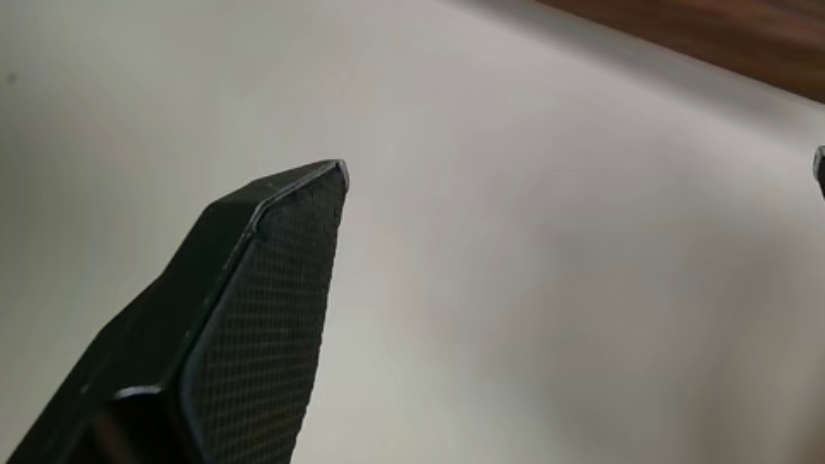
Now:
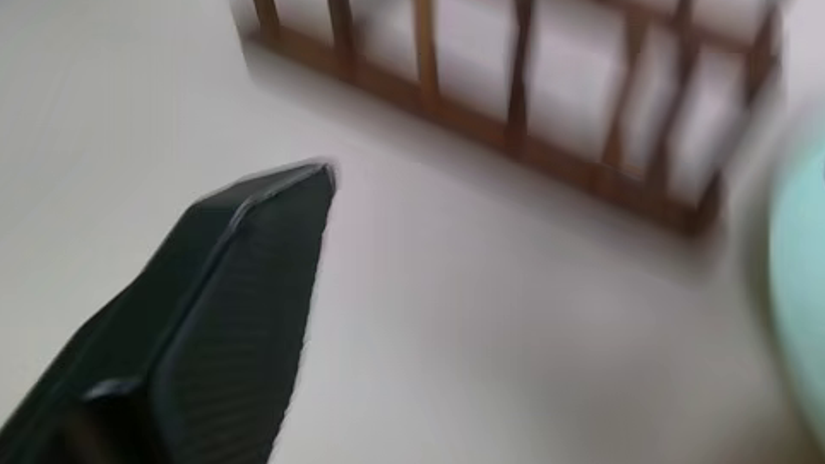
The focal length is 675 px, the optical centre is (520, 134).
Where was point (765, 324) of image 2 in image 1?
out of view
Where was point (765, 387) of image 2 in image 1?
out of view
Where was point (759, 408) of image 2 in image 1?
out of view
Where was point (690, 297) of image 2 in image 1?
out of view
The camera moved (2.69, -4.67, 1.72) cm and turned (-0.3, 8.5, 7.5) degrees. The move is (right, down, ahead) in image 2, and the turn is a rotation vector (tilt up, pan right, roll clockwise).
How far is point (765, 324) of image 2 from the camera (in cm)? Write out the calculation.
Same point in image 1: out of view, so can't triangulate
Estimated depth ≈ 23.7 cm
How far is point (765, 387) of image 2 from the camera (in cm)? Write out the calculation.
Same point in image 1: out of view, so can't triangulate
Estimated depth ≈ 22.4 cm
